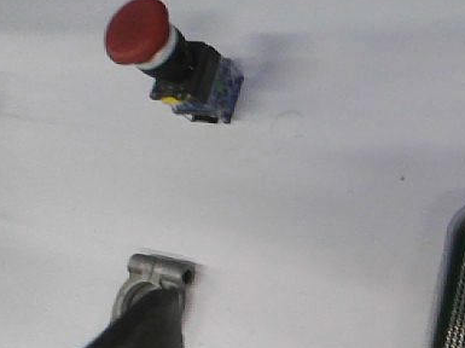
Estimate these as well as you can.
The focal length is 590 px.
Gripper needs to go left or right to reach the red button at (138,29)?
Answer: Left
How far must the end effector move forward until its tips are level with the red button at (138,29)?
Answer: ~20.0 cm
